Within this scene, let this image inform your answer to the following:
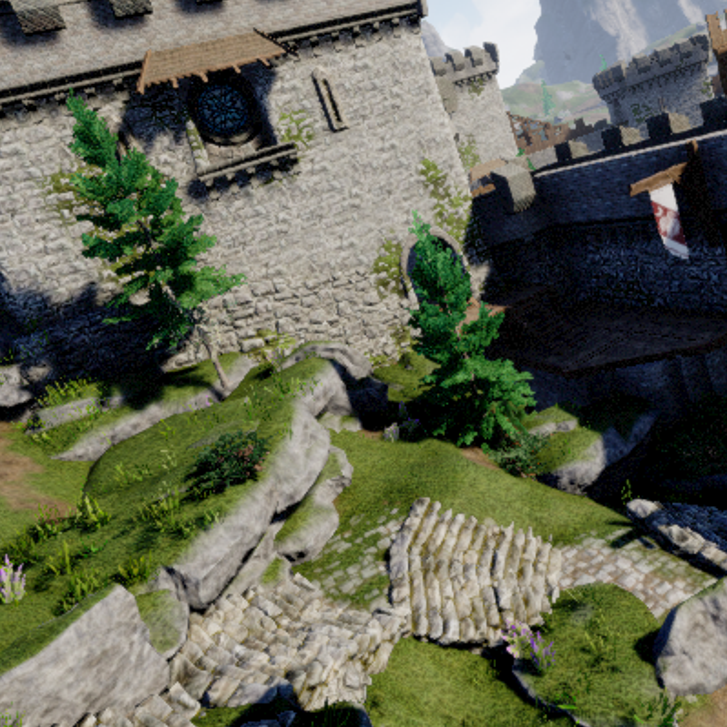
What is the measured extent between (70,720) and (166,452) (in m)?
8.77

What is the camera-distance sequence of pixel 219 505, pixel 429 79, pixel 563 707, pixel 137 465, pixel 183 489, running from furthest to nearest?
pixel 429 79 > pixel 137 465 > pixel 183 489 > pixel 219 505 > pixel 563 707

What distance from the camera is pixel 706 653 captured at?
11031 millimetres

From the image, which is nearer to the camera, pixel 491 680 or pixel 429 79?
pixel 491 680

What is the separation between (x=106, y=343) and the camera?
23.0m

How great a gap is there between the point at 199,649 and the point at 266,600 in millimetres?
2138

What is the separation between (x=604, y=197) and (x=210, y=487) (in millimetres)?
19672

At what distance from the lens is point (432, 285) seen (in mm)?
19508

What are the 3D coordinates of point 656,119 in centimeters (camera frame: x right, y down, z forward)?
(1354, -1127, 2439)

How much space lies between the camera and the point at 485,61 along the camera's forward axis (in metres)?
60.4

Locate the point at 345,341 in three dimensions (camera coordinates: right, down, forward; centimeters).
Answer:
(-69, -110, 2608)

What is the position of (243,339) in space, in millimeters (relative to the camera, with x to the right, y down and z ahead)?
(-4760, -1116, 24511)

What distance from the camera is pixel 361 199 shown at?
25933 mm

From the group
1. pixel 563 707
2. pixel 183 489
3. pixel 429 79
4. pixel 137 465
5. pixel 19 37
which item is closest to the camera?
pixel 563 707

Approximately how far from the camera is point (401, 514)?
16.2m

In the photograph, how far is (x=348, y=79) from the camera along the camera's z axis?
2483 cm

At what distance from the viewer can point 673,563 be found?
13714 millimetres

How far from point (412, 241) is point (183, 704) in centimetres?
2057

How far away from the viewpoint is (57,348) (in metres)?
22.5

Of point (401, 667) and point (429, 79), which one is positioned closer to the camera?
point (401, 667)

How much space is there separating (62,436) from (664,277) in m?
23.4

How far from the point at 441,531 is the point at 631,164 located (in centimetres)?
1640
